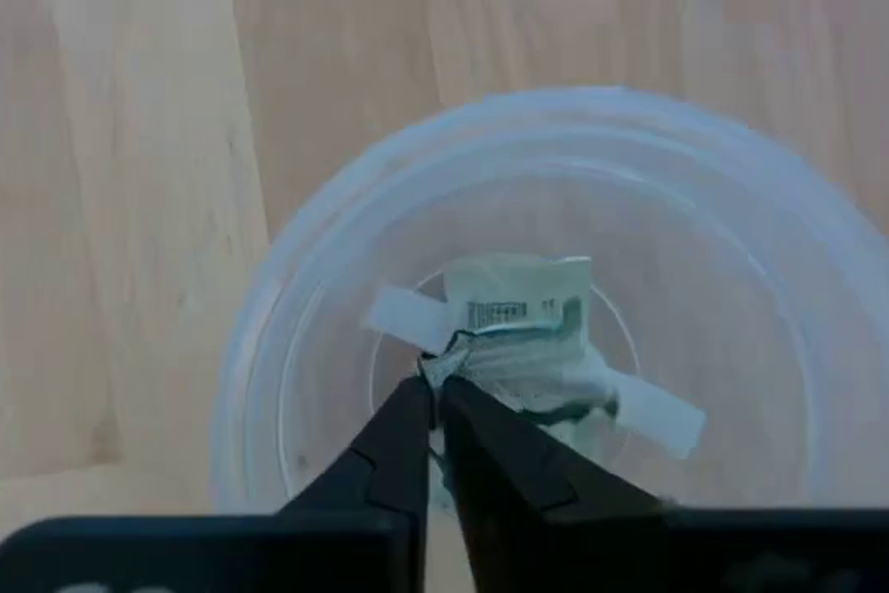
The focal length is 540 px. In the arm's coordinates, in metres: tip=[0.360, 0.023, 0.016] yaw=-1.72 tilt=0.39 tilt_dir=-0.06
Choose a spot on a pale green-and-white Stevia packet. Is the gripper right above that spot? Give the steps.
Pale green-and-white Stevia packet: pixel (518, 317)
Where the gripper would land: (427, 381)
Error right in the image ≈ 0.018 m
Error up in the image ≈ 0.016 m
Image right, in the arm's axes = (cos(yaw), sin(yaw)) = (cos(-1.72), sin(-1.72)) = (-0.149, -0.989)
Image up, in the arm's axes = (-sin(yaw), cos(yaw)) = (0.989, -0.149)
Move = error right * image right + error up * image up = 0.018 * (-0.149, -0.989) + 0.016 * (0.989, -0.149) = (0.013, -0.020) m
Target = tip + move = (0.360, 0.023) + (0.013, -0.020) = (0.373, 0.003) m
Length of the move = sqrt(0.013^2 + (-0.020)^2) = 0.024 m
Lined up (within 0.02 m)? 0.024 >= 0.02, so no
